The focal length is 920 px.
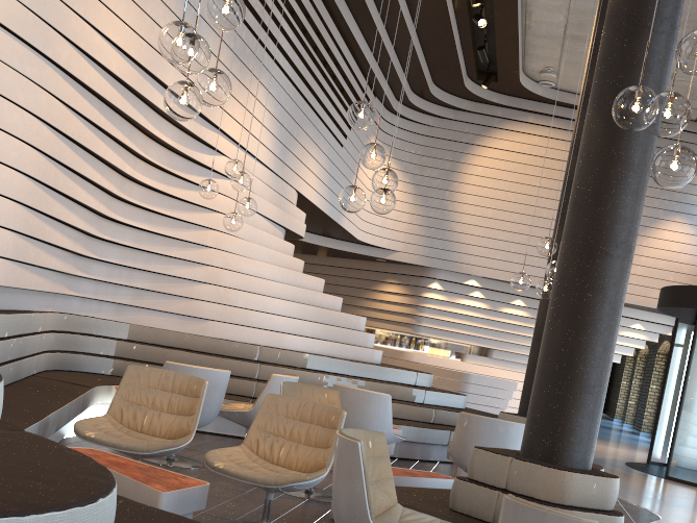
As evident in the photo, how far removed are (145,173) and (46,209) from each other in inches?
72.5

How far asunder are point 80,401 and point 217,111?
3197 mm

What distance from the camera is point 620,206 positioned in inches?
191

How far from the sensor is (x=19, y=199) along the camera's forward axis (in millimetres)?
5705

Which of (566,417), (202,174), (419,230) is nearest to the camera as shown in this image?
(566,417)

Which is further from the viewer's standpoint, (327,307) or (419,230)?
(419,230)

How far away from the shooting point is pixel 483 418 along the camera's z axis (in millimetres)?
6980

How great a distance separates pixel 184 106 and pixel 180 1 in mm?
3910

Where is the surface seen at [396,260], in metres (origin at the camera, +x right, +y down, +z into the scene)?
(0.88, 0.00, 17.23)

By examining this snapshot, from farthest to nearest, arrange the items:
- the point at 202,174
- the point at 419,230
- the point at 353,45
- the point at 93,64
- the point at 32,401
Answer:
the point at 419,230
the point at 353,45
the point at 202,174
the point at 93,64
the point at 32,401

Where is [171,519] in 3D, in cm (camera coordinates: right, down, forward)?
(-51, 74, 257)

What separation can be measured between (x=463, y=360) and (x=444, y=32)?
6.83 metres

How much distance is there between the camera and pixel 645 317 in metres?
18.3

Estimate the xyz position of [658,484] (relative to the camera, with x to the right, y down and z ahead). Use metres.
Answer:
(4.05, 2.92, 12.04)

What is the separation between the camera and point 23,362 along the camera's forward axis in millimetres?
6840

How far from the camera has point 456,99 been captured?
56.1 ft

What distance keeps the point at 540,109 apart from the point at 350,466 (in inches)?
564

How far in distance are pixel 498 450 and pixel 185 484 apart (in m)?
1.75

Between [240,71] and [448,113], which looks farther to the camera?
[448,113]

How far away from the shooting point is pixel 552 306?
4944 mm

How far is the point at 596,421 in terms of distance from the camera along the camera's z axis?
4.82 meters

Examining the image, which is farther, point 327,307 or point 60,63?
point 327,307

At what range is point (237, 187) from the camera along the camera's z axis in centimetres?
755
